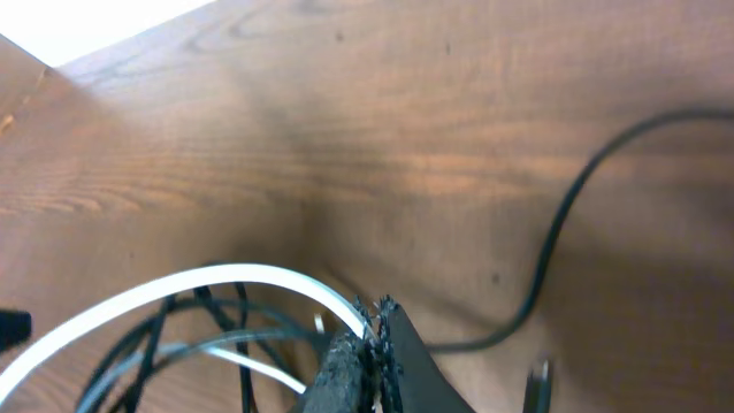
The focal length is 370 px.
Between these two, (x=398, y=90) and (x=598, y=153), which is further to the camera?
(x=398, y=90)

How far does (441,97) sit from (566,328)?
16.7 centimetres

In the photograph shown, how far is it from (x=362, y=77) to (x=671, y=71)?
203mm

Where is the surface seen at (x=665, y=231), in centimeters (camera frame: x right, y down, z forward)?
(13.6, 1.1, 17.0)

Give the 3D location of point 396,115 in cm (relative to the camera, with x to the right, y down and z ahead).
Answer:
(2.1, -6.7, 27.5)

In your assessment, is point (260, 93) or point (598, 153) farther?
point (260, 93)

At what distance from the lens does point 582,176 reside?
197 mm

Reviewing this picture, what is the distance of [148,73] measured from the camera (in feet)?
1.71

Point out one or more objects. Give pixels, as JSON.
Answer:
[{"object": "white cable", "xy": [230, 274]}]

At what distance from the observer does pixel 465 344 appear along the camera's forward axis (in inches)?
7.31

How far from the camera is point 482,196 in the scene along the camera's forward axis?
0.710ft

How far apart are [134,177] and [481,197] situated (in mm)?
375

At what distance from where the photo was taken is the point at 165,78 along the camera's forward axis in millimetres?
486

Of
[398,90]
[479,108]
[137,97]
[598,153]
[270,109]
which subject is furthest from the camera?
[137,97]

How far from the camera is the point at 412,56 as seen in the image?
29.5cm

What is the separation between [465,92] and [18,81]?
0.92 m

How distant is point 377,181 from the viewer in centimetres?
25.5

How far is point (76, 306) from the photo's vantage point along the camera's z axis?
346 millimetres
